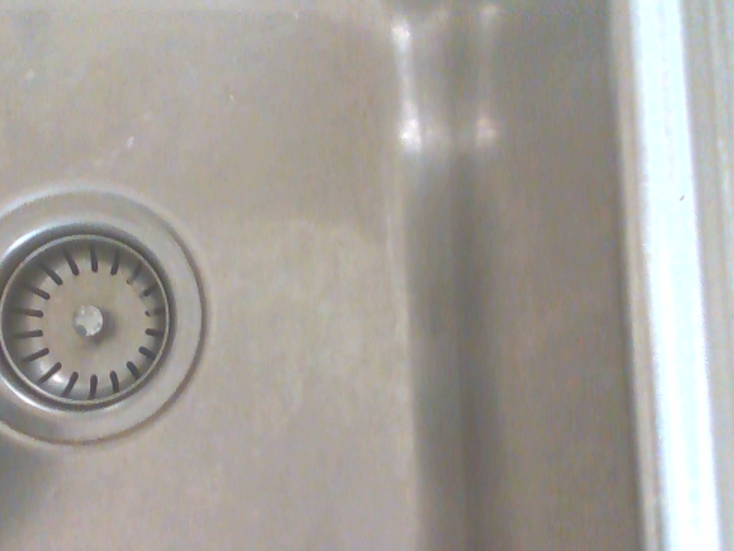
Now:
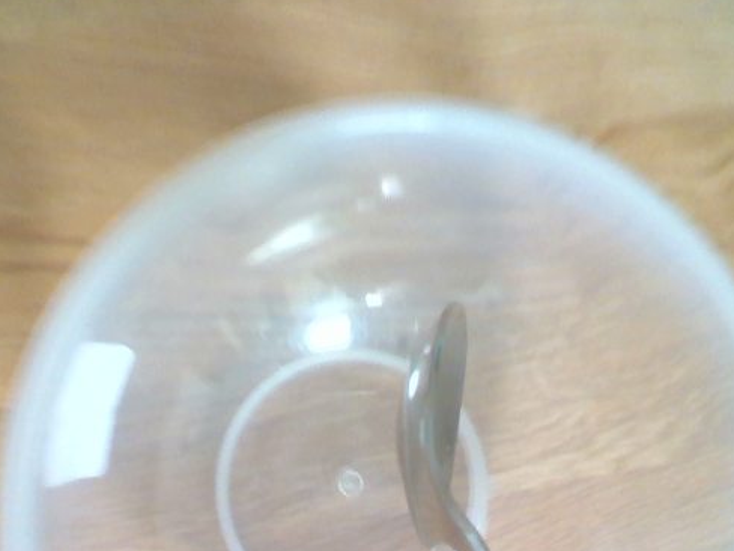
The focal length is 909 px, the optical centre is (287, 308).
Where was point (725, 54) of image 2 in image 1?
out of view
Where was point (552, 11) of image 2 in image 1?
out of view
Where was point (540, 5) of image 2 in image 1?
out of view
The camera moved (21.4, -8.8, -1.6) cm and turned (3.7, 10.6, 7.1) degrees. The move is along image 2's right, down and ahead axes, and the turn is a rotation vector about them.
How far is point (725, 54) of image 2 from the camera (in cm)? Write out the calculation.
Match in image 1: out of view, so can't triangulate
Estimated depth ~ 29.1 cm
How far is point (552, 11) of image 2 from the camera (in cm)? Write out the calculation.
Match in image 1: out of view, so can't triangulate
Estimated depth ~ 28.1 cm
